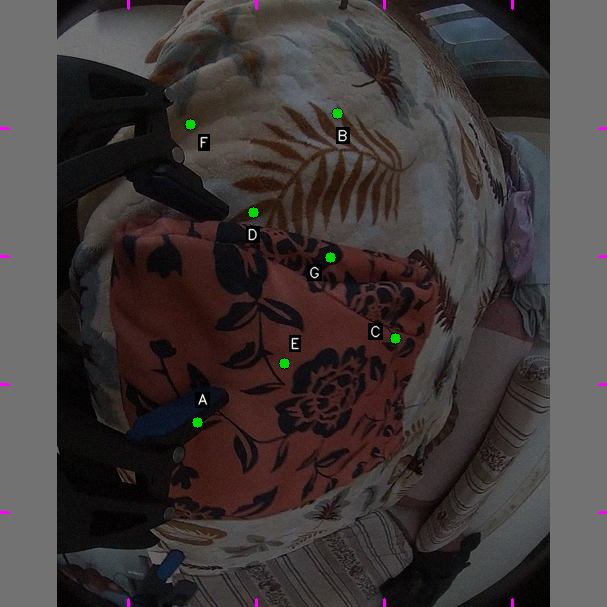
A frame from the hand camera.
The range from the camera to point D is 13 cm.
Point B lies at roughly 13 cm from the camera.
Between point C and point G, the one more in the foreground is point G.
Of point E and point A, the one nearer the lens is point A.
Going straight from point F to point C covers 19 cm.
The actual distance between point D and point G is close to 5 cm.
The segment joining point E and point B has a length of 18 cm.
